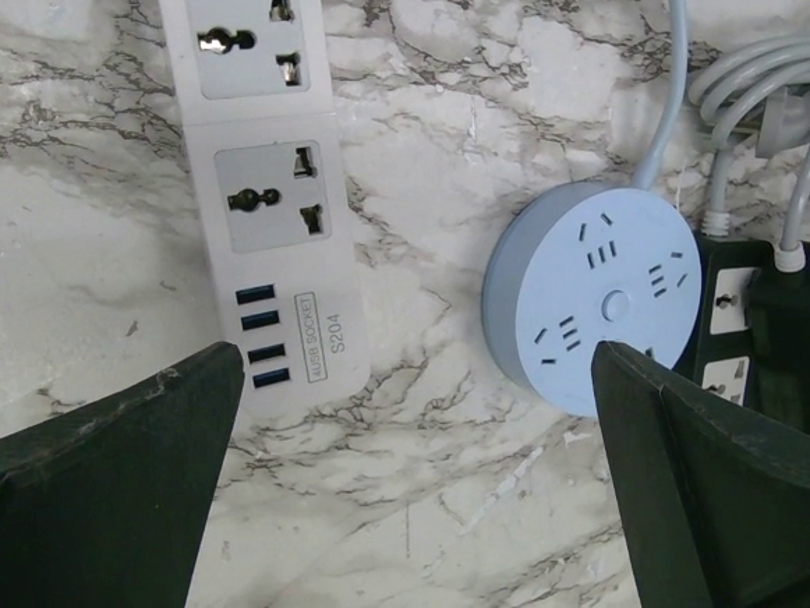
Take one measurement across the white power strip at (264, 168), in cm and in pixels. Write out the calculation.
Real size ≈ 4.7 cm
Endpoints: (194, 182), (339, 154)
Apparent size = √((339 - 194)² + (182 - 154)²) = 148 px
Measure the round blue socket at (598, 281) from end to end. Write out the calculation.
Real size ≈ 10.2 cm
Endpoints: (535, 390), (651, 193)
Apparent size = √((651 - 535)² + (390 - 193)²) = 229 px
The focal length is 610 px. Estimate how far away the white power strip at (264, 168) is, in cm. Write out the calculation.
Distance from the camera = focal length × real size / apparent size = 610 × 4.7 / 148 = 19.4 cm
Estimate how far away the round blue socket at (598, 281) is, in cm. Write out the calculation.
Distance from the camera = focal length × real size / apparent size = 610 × 10.2 / 229 = 27.2 cm
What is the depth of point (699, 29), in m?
0.301
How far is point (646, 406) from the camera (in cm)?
11.3
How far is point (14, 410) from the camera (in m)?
0.207
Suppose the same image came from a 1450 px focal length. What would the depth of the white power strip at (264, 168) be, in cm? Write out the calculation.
Distance from the camera = focal length × real size / apparent size = 1450 × 4.7 / 148 = 46.0 cm
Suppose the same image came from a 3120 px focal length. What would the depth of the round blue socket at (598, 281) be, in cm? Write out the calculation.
Distance from the camera = focal length × real size / apparent size = 3120 × 10.2 / 229 = 139.0 cm
